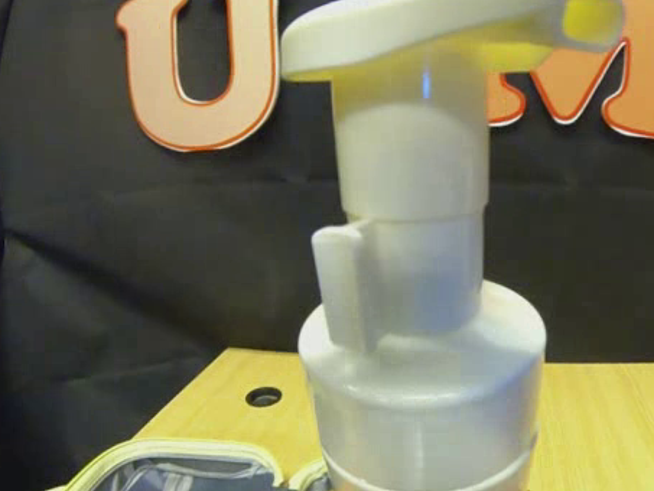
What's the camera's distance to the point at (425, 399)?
6.8 cm
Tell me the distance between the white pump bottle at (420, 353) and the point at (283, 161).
55.2 cm
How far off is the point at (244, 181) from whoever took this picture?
62.9 cm
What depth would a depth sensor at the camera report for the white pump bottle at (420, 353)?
7.4 cm
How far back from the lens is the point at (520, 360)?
7.1 cm
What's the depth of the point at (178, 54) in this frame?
57.4 cm
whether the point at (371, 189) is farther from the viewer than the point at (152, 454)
Nope
